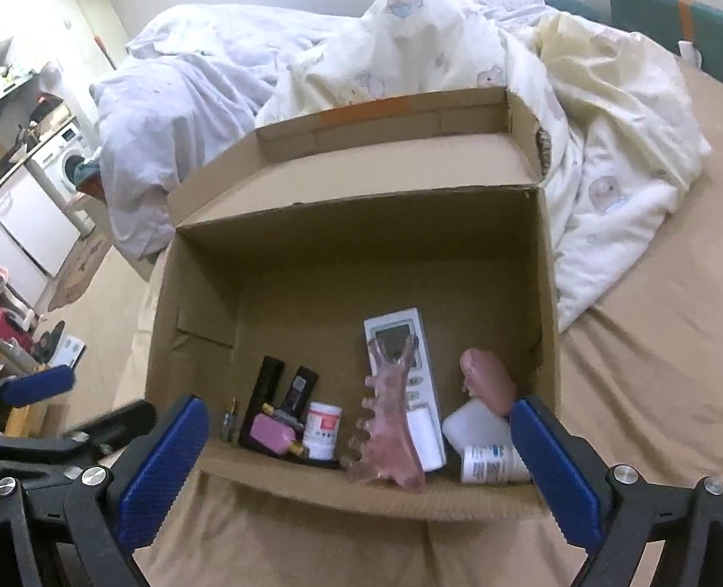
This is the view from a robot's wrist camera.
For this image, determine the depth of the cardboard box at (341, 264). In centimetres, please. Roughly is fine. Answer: Close to 33 centimetres.
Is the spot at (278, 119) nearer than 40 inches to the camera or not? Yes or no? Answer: yes
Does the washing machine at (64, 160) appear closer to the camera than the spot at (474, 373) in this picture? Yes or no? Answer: no
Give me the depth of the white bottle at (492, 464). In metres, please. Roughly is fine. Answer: That's 0.20 metres.
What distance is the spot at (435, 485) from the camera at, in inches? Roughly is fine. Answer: I'd estimate 8 inches.
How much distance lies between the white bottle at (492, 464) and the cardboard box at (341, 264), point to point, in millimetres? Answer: The distance is about 213 millimetres.
